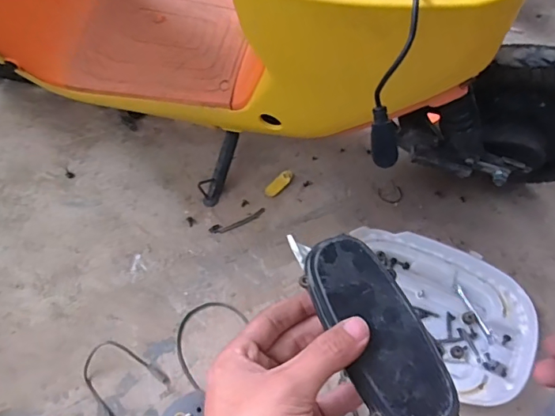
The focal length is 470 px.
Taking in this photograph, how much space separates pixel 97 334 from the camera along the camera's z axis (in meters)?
0.81

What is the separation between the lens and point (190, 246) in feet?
3.04

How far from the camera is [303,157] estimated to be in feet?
3.44

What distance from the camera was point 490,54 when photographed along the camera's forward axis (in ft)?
1.79

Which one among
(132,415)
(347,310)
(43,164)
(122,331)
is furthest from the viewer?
(43,164)

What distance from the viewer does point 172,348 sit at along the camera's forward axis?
0.80 meters

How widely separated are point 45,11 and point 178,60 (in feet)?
0.81

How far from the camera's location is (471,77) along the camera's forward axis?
574mm

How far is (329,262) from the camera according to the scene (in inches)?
11.66

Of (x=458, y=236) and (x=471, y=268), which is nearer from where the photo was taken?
(x=471, y=268)

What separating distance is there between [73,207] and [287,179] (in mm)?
446

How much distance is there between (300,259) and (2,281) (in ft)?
2.57

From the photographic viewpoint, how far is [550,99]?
72.6 centimetres

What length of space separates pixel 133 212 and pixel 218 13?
0.42 metres

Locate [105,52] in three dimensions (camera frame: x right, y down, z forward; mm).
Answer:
(-323, -292, 896)

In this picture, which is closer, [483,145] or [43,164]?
[483,145]

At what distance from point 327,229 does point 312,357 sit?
708 millimetres

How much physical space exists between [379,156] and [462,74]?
15.3 cm

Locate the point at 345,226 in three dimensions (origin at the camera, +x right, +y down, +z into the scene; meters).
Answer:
(0.137, 0.038, 0.952)

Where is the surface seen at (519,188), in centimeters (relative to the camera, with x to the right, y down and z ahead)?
(50.5, -4.0, 97.9)

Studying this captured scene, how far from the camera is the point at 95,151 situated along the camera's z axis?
1.08 metres

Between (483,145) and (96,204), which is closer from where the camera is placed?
(483,145)

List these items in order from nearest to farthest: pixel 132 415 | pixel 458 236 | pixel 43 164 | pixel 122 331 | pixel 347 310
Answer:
pixel 347 310 → pixel 132 415 → pixel 122 331 → pixel 458 236 → pixel 43 164
